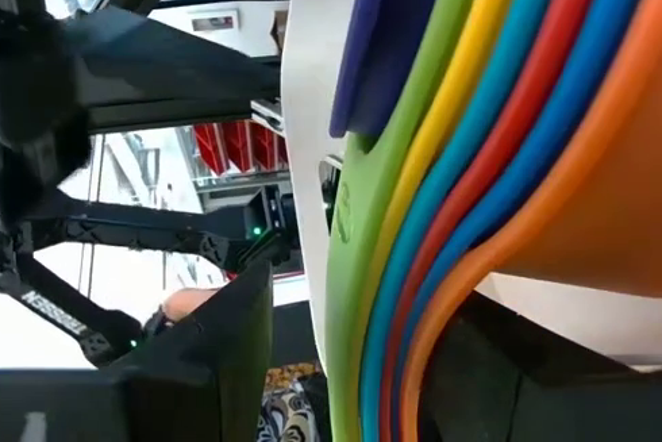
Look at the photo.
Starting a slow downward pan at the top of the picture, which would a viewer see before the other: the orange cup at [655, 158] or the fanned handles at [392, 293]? the orange cup
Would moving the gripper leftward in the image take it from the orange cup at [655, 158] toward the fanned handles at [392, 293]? yes
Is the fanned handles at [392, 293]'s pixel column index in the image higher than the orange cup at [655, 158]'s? no
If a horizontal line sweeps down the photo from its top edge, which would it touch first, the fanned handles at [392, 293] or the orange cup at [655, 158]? the orange cup
